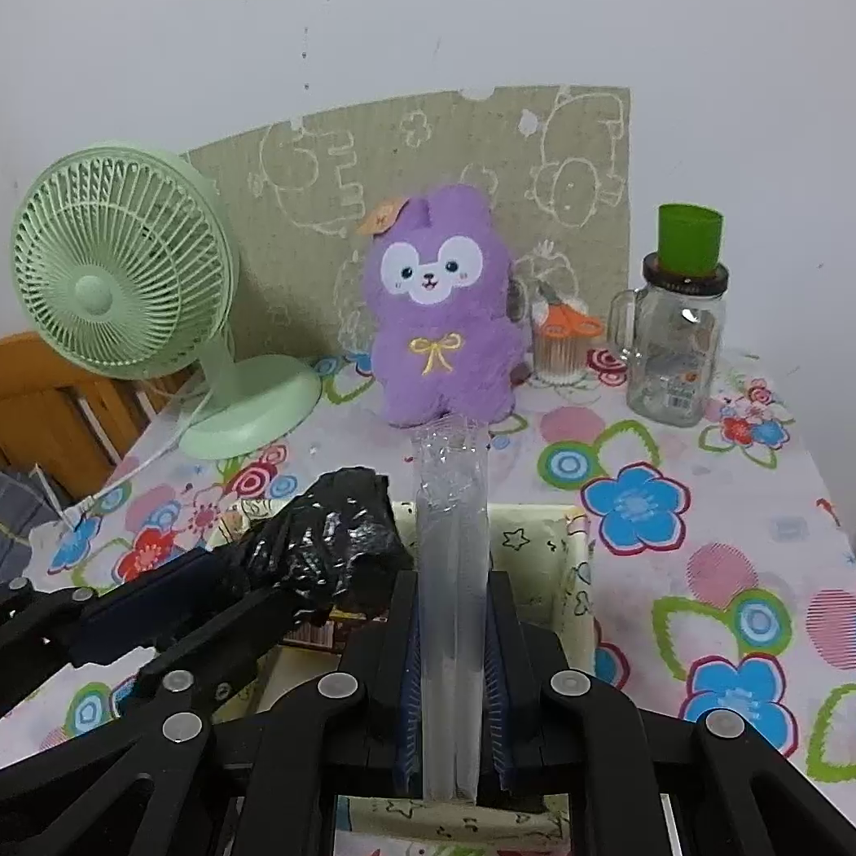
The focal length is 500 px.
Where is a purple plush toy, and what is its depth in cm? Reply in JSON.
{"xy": [441, 305], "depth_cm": 40.6}
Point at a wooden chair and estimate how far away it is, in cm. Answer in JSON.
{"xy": [20, 400], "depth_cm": 67.1}
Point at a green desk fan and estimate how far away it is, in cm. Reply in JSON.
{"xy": [126, 285], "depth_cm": 29.8}
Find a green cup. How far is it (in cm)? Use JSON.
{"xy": [691, 241], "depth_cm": 31.5}
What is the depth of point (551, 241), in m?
0.459
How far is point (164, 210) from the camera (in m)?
0.278
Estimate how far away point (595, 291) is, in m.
0.487
